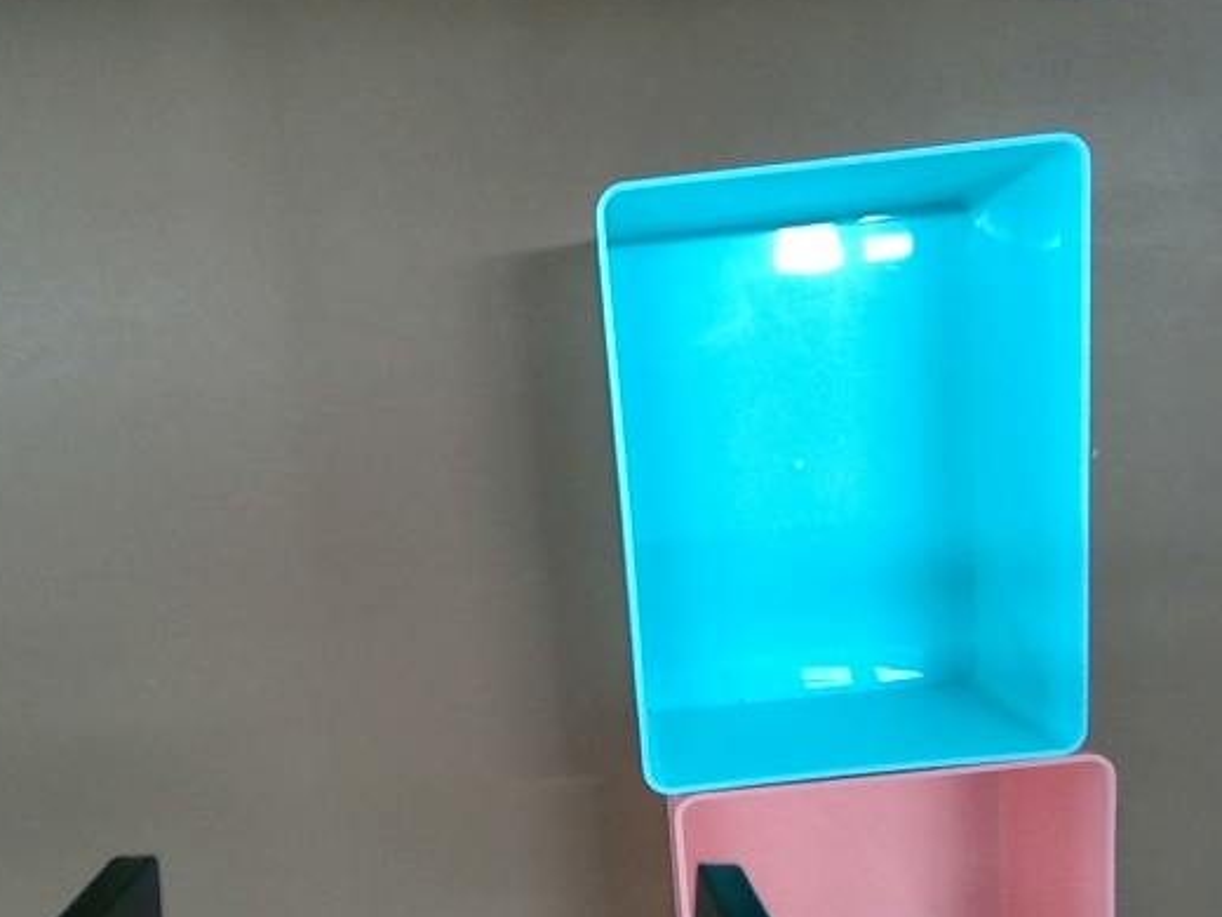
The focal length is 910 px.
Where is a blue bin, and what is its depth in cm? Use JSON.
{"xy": [849, 342], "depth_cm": 55.5}
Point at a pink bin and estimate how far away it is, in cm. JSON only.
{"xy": [948, 887], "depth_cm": 61.3}
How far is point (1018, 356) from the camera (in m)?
0.510
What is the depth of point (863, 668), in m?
0.589
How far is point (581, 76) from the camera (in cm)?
53.2
